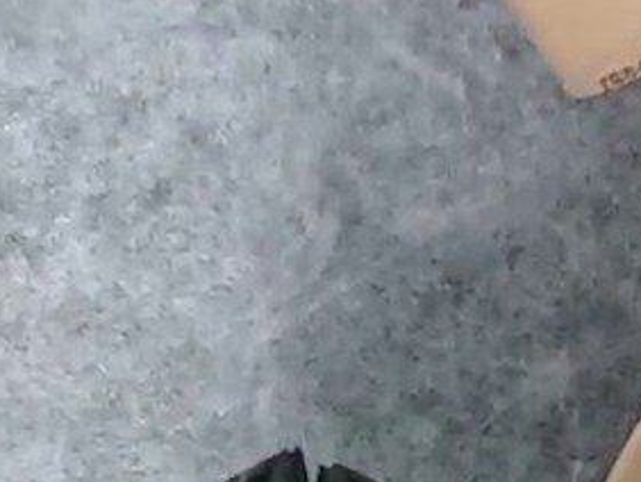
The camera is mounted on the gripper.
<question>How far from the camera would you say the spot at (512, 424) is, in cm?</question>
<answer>Close to 15.8 cm.</answer>
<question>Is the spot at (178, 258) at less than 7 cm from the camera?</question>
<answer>no</answer>
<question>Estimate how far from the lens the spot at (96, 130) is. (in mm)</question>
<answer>It's about 175 mm away.</answer>
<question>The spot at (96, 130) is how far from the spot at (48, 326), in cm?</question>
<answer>I get 3.3 cm.</answer>
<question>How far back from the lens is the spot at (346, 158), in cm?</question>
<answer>It's roughly 16.9 cm from the lens.</answer>
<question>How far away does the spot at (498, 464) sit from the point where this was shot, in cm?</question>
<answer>About 15.7 cm.</answer>
